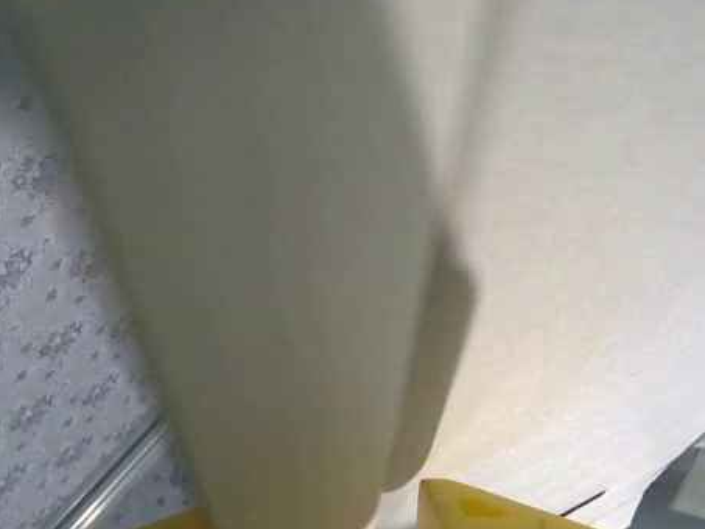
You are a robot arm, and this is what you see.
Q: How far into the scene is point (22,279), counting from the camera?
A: 51.6 centimetres
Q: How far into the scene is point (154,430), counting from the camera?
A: 79.7 centimetres
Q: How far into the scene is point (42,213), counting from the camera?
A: 50.1 centimetres
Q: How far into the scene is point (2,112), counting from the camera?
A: 43.1 centimetres
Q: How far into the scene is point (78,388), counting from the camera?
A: 64.7 centimetres
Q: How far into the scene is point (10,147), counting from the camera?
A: 44.9 centimetres
